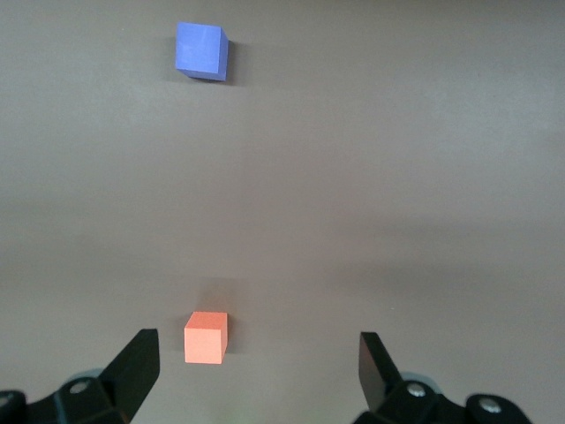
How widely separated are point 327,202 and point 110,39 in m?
0.41

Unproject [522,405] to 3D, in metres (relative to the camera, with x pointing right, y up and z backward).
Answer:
(0.449, -0.362, -0.641)

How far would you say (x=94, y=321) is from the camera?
605 millimetres

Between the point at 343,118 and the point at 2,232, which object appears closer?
the point at 343,118

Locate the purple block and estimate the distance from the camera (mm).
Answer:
(201, 50), 460 mm

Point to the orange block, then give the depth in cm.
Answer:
(207, 337), 55.2 cm

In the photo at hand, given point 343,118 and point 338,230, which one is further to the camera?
point 338,230

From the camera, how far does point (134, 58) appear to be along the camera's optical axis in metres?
0.51

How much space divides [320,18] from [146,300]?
0.54 metres

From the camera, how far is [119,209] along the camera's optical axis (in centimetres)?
56.3

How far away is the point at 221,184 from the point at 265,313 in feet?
0.78

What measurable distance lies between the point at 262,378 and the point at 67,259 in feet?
1.33

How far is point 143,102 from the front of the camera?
528mm

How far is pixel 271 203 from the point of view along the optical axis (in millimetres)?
561

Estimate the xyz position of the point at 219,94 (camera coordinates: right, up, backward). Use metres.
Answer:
(-0.101, 0.184, -0.525)

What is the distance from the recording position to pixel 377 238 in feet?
1.88

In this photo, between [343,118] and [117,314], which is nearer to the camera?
[343,118]

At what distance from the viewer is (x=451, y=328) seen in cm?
60.8

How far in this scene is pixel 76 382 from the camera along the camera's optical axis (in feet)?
0.35
